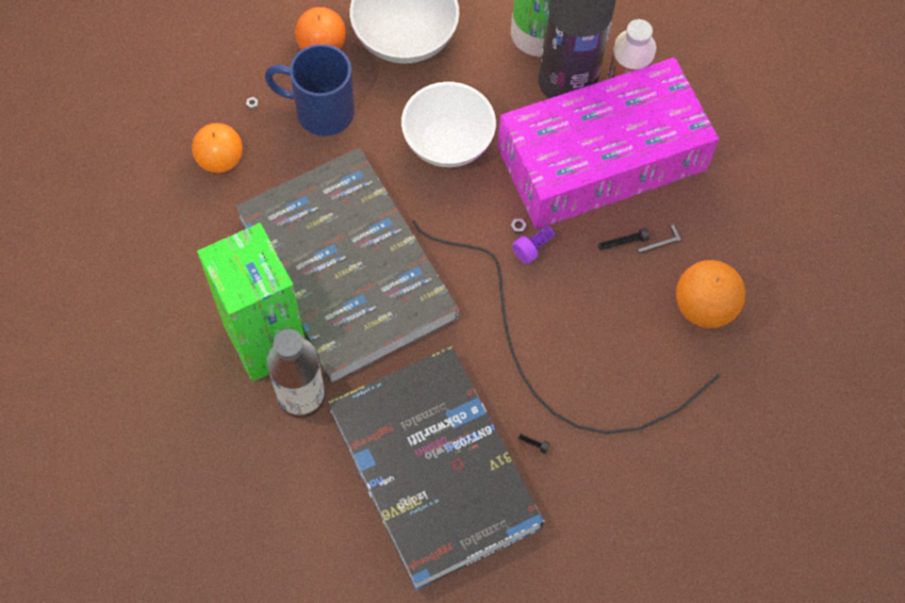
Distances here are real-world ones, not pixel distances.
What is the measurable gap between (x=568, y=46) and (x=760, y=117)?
28.5 centimetres

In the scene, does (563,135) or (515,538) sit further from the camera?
(563,135)

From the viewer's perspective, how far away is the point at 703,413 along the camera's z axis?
1.522 m

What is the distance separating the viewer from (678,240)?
1602 millimetres

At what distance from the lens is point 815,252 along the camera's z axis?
1607 millimetres

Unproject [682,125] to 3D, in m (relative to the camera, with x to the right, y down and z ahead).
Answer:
(0.275, -0.209, 1.584)

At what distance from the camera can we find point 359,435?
146.5cm

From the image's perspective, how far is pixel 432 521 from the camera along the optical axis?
142.9 centimetres

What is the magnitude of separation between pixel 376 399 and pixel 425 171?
315 mm

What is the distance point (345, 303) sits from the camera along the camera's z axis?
1531 mm

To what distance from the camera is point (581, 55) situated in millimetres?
1578

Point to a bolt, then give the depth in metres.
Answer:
(531, 245), 1.569 metres

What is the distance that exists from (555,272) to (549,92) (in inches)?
9.58

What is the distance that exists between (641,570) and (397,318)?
0.391 m

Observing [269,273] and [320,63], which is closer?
[269,273]

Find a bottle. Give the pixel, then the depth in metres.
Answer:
(296, 374), 1.395 metres

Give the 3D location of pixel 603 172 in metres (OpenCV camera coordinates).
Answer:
(0.177, -0.151, 1.556)

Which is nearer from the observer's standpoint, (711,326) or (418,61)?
(711,326)

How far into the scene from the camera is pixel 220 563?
144.2 centimetres
